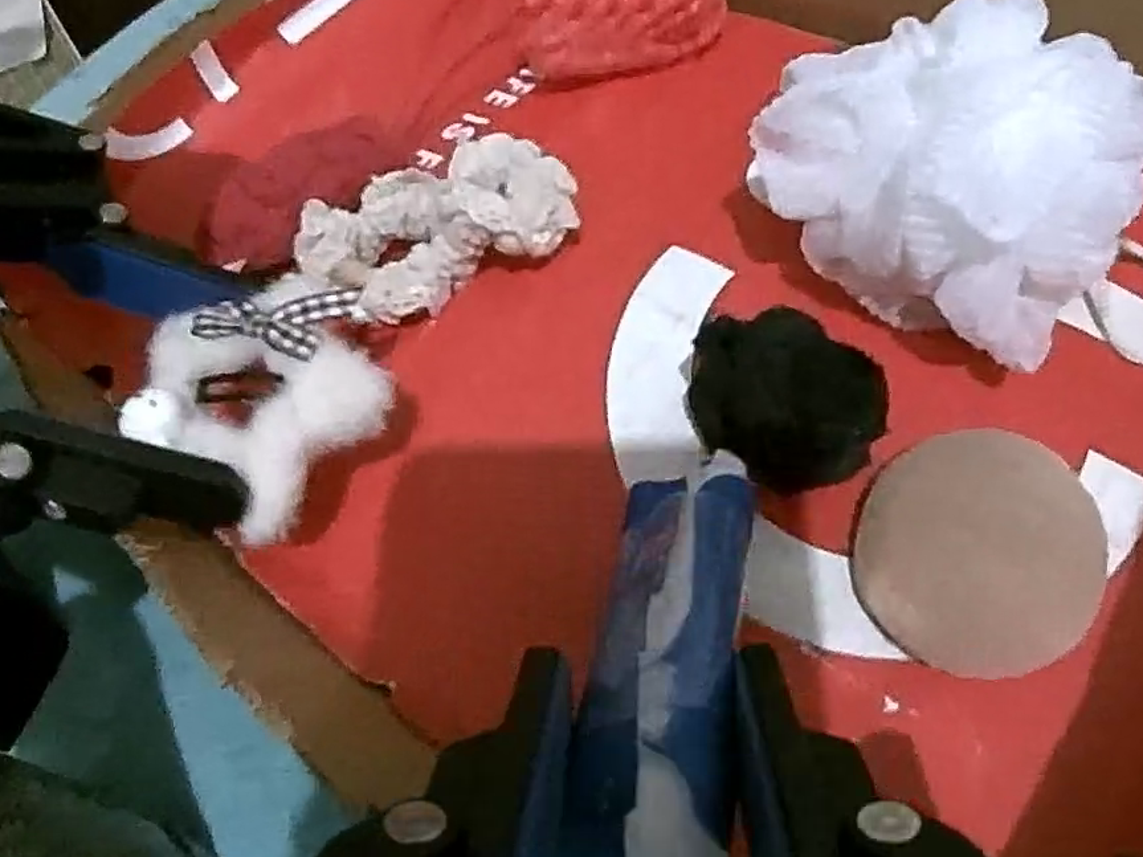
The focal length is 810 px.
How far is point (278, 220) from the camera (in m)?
0.22
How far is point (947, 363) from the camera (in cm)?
18.3
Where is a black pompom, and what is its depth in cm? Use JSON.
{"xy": [782, 400], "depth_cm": 15.2}
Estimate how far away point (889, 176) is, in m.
0.16
